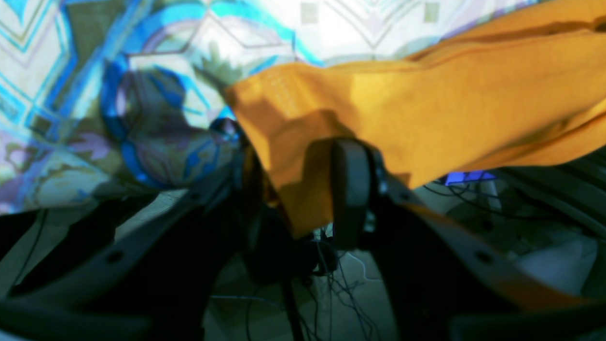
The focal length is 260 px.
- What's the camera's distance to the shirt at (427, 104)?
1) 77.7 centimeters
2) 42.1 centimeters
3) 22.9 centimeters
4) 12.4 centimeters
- 4
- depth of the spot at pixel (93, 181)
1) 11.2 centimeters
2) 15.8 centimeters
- 1
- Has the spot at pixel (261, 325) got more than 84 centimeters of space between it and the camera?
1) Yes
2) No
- 1
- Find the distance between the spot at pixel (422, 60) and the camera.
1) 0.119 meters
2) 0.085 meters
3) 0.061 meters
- 1
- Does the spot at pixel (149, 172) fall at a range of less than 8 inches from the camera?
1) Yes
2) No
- 1
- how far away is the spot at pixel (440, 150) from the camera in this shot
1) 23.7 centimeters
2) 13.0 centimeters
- 2
